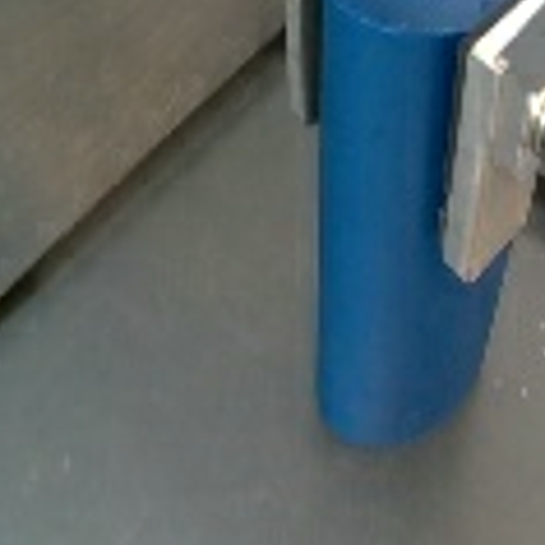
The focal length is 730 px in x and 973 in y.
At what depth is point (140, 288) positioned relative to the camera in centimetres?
22.9

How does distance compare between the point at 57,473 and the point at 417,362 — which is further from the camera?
the point at 57,473

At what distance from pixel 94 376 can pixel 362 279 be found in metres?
0.090

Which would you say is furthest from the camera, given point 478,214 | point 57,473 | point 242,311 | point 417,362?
point 242,311

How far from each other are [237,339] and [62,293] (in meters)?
0.056

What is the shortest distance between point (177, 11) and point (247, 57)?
0.094ft

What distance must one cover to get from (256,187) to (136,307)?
0.052m

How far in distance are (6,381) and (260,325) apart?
0.073 m

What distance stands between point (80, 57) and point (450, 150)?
14.1 cm

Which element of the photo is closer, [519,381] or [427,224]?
[427,224]

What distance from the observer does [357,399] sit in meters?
0.184

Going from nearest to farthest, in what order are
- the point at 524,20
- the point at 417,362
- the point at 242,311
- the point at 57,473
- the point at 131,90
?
the point at 524,20
the point at 417,362
the point at 57,473
the point at 242,311
the point at 131,90

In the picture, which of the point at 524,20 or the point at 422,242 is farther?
the point at 422,242

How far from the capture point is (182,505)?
19.0 centimetres

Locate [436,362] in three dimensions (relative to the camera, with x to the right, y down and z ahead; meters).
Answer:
(0.041, 0.017, 0.177)

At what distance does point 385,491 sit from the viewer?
0.187 meters

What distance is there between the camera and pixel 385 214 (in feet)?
0.490

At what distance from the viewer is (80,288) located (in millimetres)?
230

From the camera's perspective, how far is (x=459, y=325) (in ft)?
0.567

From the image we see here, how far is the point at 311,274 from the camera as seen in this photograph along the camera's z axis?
22.7 centimetres

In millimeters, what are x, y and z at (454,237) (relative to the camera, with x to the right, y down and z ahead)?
(36, -5, 140)

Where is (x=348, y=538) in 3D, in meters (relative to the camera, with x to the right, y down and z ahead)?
(0.020, 0.051, 0.182)

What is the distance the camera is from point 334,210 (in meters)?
0.159
